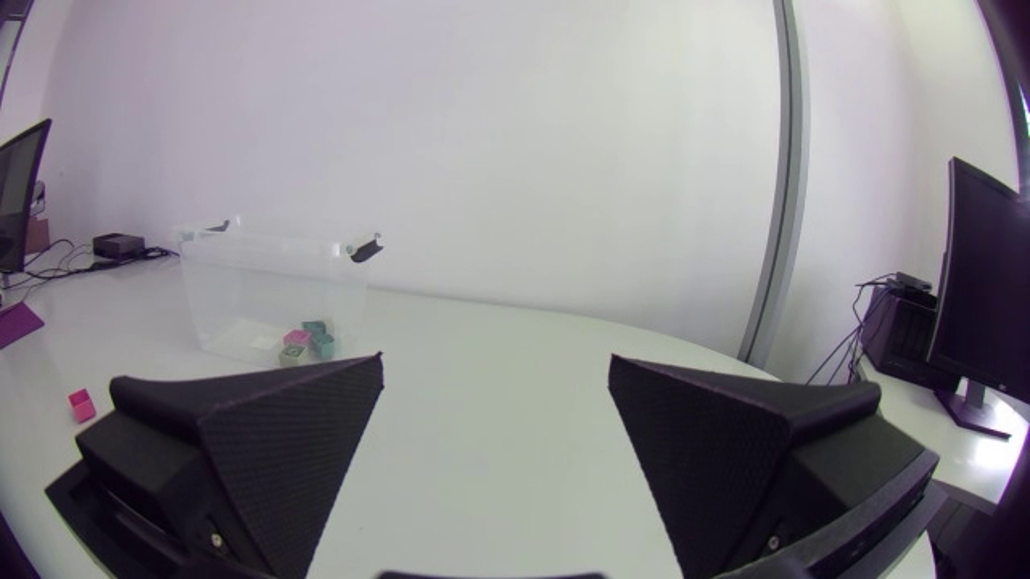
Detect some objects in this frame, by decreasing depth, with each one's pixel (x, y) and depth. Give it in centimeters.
- teal cube: [324, 346]; 40.5 cm
- green cube: [293, 354]; 40.1 cm
- pink cube: [295, 336]; 39.3 cm
- clear plastic bin: [245, 291]; 36.6 cm

